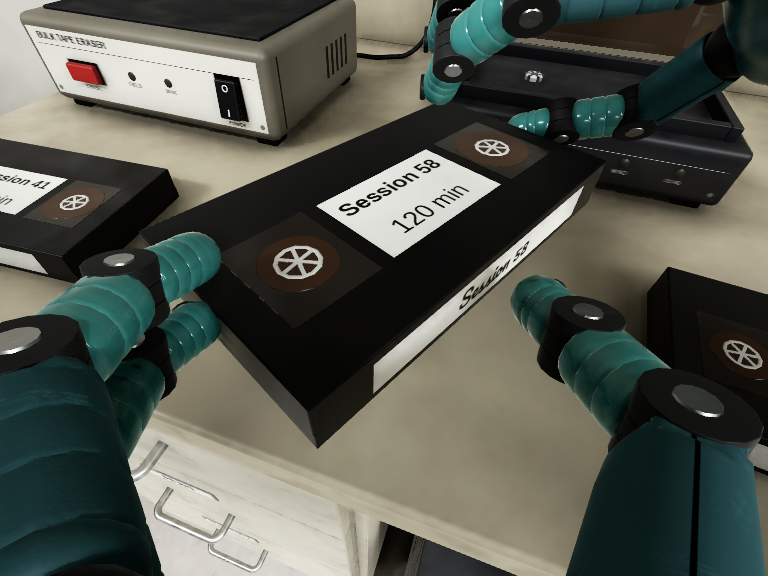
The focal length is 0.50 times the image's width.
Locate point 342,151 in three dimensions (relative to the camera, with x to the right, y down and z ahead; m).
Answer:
(-0.020, -0.067, 0.196)

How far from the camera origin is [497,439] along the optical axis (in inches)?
7.64

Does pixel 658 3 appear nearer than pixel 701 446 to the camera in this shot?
No

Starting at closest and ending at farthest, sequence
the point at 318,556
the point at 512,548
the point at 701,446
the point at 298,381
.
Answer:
the point at 701,446 → the point at 298,381 → the point at 512,548 → the point at 318,556

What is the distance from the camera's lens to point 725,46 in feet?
0.49

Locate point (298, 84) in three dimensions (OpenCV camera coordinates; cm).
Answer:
(-8.0, -18.9, 37.1)

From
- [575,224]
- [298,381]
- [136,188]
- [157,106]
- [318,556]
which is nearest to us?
[298,381]

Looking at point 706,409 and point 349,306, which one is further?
point 349,306

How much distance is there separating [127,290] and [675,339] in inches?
9.53

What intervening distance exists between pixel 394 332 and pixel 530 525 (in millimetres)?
116

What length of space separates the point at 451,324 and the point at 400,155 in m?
0.09

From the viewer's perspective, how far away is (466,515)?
0.17 meters

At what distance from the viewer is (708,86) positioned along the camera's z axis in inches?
6.40

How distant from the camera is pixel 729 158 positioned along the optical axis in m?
0.29

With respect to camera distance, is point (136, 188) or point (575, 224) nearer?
point (136, 188)

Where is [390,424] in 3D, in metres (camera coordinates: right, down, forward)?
(0.003, 0.068, 0.198)

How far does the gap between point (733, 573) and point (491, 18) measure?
14.7cm

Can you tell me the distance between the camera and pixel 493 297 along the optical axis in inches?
10.13

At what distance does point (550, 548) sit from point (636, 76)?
1.376ft

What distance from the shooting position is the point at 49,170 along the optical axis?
0.30m

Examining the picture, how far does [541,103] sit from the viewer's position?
320mm

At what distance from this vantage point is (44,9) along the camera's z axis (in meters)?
0.37
